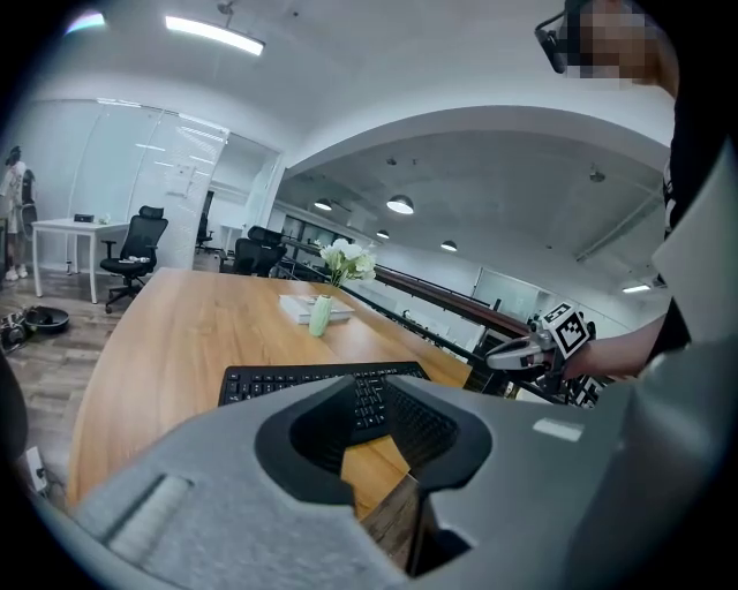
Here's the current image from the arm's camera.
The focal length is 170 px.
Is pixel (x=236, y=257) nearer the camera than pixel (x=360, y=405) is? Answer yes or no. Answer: no
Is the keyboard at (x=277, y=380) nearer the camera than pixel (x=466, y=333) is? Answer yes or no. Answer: yes
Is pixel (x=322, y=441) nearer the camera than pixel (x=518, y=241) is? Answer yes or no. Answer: yes
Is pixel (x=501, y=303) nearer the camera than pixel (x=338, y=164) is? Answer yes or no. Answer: no
